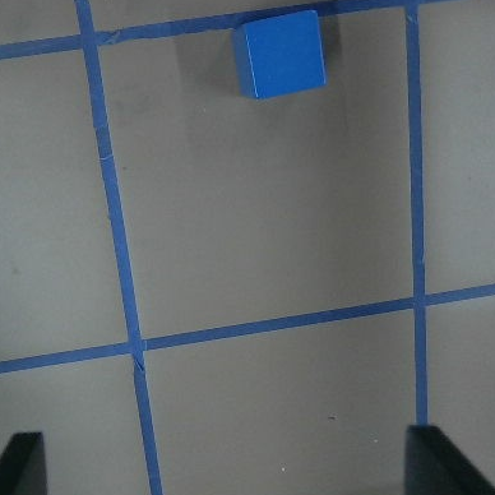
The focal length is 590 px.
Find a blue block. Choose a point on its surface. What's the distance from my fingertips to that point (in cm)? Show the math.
Where the fingertips would meet: pixel (221, 443), depth ≈ 16.0 cm
Blue block: pixel (278, 50), depth ≈ 39.2 cm
Ahead = object depth − fingertip depth = 39.2 − 16.0 = 23.2 cm
Right of the fingertips ≈ 5.5 cm
Down from the fingertips ≈ -17.7 cm
Distance = √(ahead² + right² + down²) = √(23.2² + 5.5² + (-17.7)²) = 29.7 cm
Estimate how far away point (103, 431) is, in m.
0.502
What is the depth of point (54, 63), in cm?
42.5
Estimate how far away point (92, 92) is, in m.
0.432
